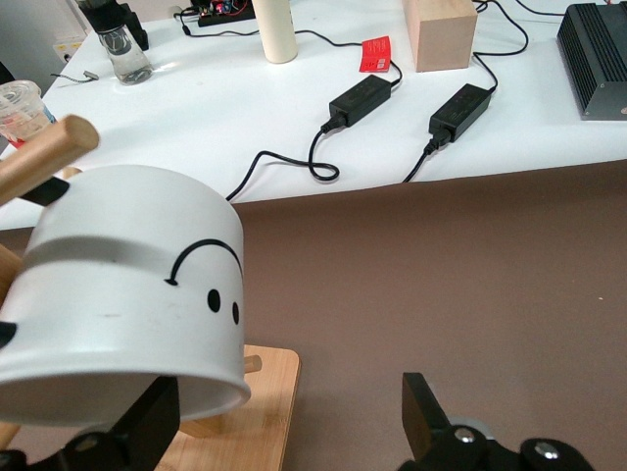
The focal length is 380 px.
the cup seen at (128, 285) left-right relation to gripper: left
